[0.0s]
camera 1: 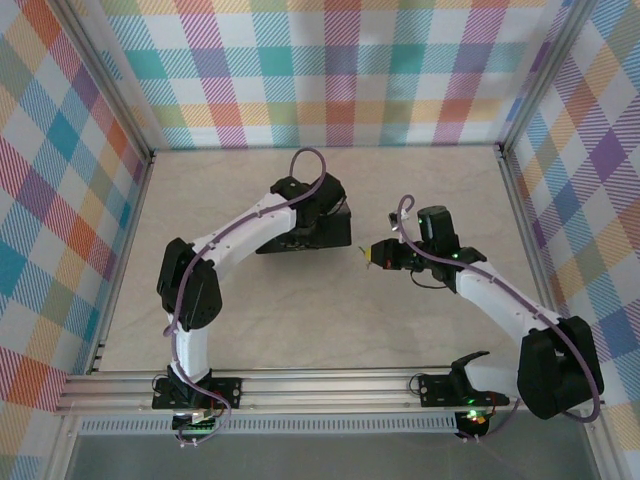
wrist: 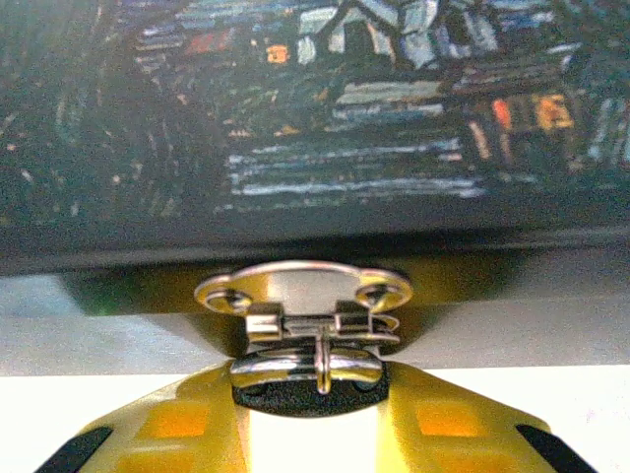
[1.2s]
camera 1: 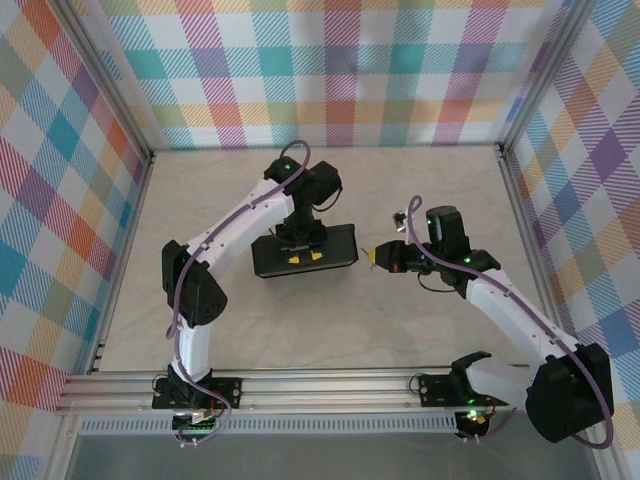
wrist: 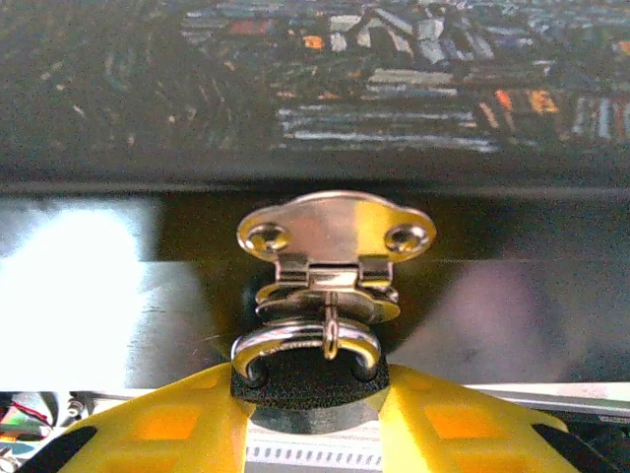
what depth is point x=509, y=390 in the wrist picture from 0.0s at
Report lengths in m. Roughly 0.221 m from the viewpoint.
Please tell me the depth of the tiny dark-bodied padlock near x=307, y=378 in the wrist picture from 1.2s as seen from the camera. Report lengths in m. 0.071 m, roughly.
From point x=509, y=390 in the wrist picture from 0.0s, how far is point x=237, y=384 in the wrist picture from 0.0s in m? Straight line: 0.203 m.
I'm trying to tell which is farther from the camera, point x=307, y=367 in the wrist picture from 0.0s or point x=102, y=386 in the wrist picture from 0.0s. Point x=102, y=386 in the wrist picture from 0.0s, it's more distant.
